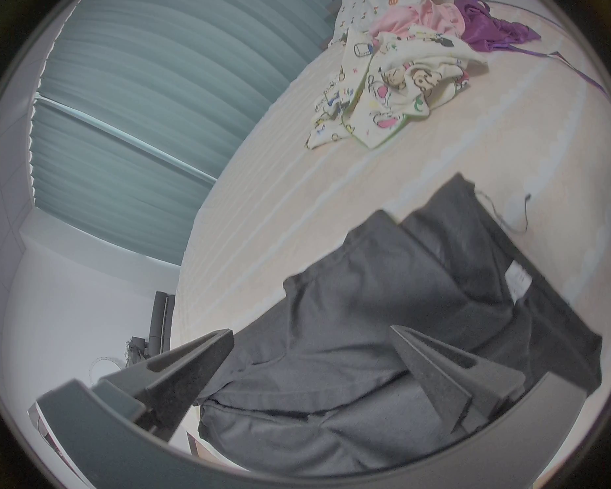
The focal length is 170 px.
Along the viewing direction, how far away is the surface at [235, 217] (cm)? 46.3 cm
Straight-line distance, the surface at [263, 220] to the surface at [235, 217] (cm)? 18.1 cm
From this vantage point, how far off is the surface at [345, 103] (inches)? 8.3 in
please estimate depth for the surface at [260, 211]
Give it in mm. 351 mm
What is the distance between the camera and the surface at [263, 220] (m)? 0.327 m
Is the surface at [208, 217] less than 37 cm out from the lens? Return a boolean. False
